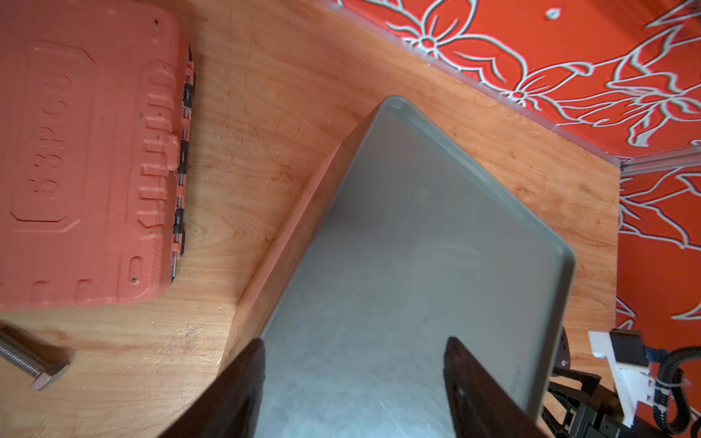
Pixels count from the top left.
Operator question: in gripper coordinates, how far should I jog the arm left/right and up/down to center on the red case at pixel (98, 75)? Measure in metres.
0.225 m left, 0.092 m up

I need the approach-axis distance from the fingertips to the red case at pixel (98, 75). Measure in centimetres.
About 18.2 cm

